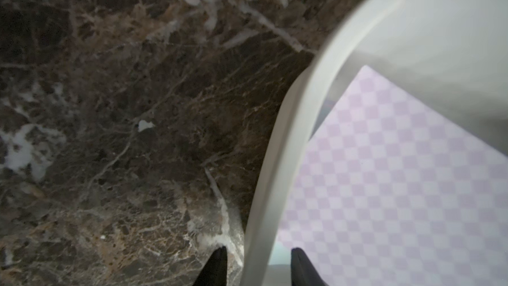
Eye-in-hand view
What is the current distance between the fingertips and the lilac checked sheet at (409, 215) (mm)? 84
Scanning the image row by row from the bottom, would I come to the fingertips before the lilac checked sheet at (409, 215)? yes
